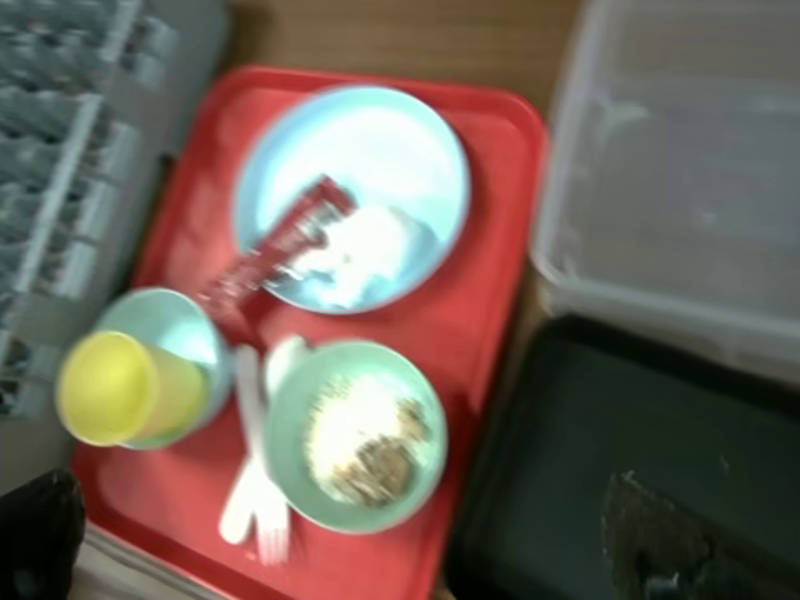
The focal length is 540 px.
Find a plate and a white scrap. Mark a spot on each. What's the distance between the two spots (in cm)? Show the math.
Plate: pixel (380, 140), depth: about 43.0 cm
White scrap: pixel (372, 250), depth: about 41.2 cm
Gap across the image: about 9.0 cm
Depth gap = 43.0 - 41.2 = 1.8 cm
Straight-line distance = sqrt(gap across the image^2 + depth gap^2) = sqrt(9.0^2 + 1.8^2) = 9.2 cm
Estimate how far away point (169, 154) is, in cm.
47.6
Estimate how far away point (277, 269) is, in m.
0.412
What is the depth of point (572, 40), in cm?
40.8
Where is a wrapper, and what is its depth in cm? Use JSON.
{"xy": [282, 250], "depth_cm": 41.1}
